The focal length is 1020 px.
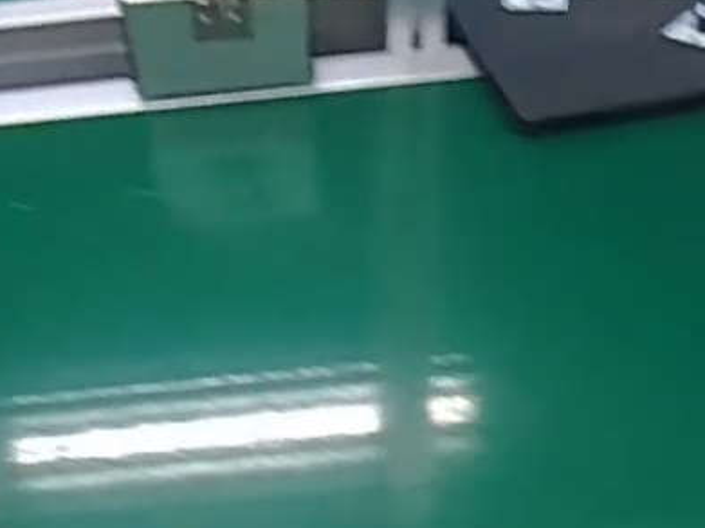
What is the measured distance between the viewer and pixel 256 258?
3.277 ft

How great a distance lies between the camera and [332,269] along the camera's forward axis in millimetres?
1006

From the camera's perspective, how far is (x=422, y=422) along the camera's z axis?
40.58 inches

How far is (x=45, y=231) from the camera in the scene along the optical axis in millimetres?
913

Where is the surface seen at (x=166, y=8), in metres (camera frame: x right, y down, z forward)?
(-0.124, -0.168, 0.677)

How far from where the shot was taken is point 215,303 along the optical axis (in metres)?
1.005

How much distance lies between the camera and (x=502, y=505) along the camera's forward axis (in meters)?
1.010

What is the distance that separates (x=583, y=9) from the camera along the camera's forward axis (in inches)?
30.22

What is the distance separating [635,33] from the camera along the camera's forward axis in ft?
2.428

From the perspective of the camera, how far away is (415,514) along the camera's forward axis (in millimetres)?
1018
